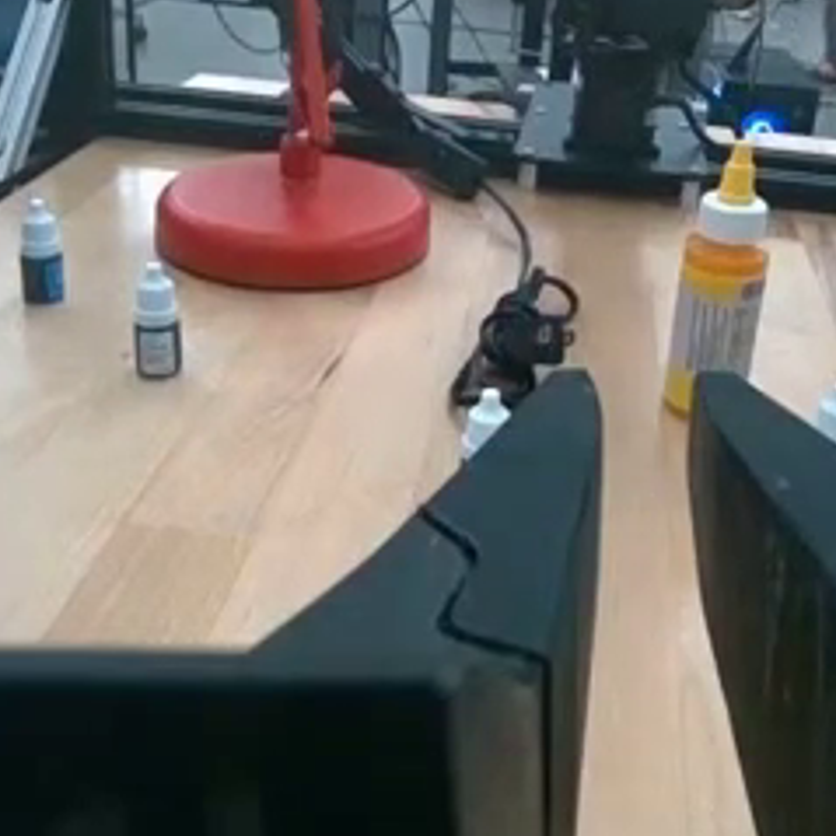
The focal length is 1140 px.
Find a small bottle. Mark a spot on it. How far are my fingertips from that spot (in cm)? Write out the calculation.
Where the fingertips would meet: pixel (649, 463), depth ~ 10.9 cm
Small bottle: pixel (155, 288), depth ~ 49.1 cm
Ahead = object depth - fingertip depth = 49.1 - 10.9 = 38.2 cm
Right of the fingertips ~ -17.7 cm
Down from the fingertips ~ -1.1 cm
Total distance = sqrt(ahead**2 + right**2 + down**2) = sqrt(38.2**2 + (-17.7)**2 + (-1.1)**2) = 42.1 cm
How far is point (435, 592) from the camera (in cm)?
6.5
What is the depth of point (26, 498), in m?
0.403
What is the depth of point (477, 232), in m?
0.687
